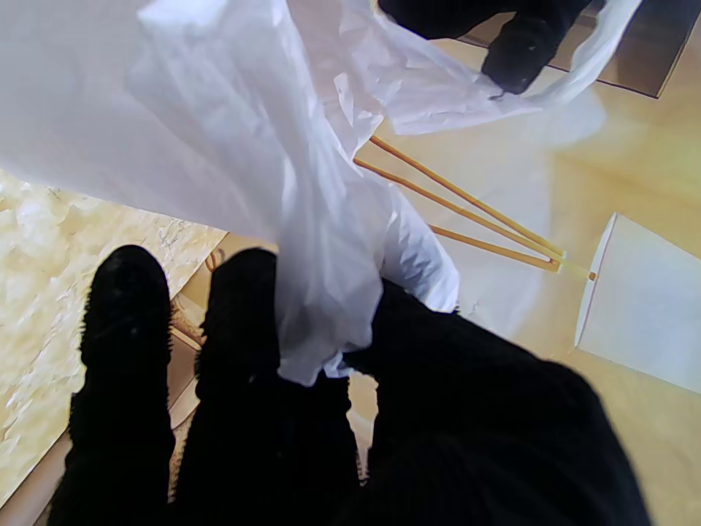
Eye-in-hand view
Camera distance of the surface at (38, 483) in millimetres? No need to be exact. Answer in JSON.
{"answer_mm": 396}

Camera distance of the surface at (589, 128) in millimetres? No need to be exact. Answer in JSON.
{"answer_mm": 591}

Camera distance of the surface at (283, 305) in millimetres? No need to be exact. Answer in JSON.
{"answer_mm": 89}

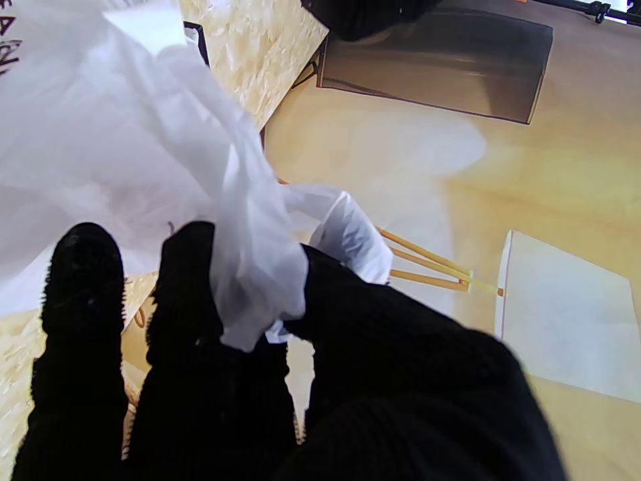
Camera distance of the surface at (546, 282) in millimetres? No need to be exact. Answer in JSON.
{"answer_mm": 543}

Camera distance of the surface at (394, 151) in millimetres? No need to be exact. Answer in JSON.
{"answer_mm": 629}

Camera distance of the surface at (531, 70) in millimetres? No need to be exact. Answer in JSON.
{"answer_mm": 692}

